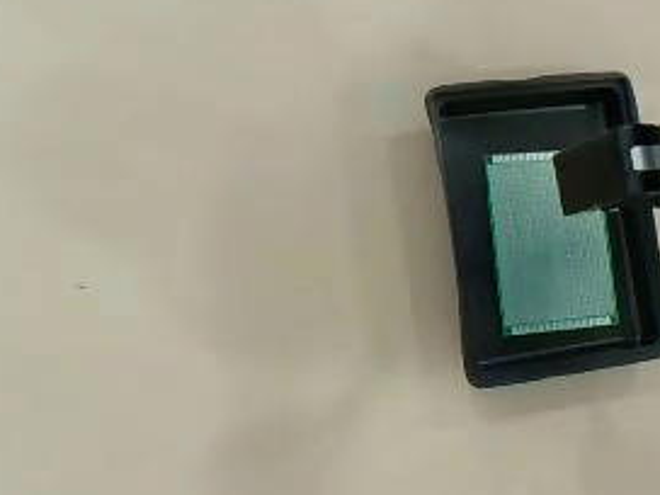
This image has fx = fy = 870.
the flat green BCB seen at (552, 243) how wide
=> 78 millimetres
what length is the flat green BCB seen at (552, 243)
=> 118 millimetres
